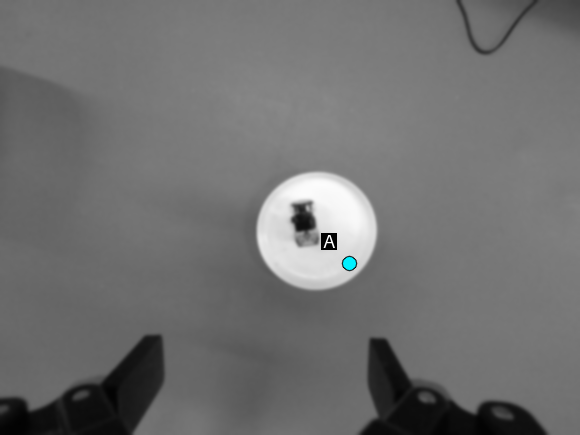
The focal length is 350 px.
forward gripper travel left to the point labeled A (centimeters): 39.1
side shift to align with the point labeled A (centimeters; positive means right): 10.5
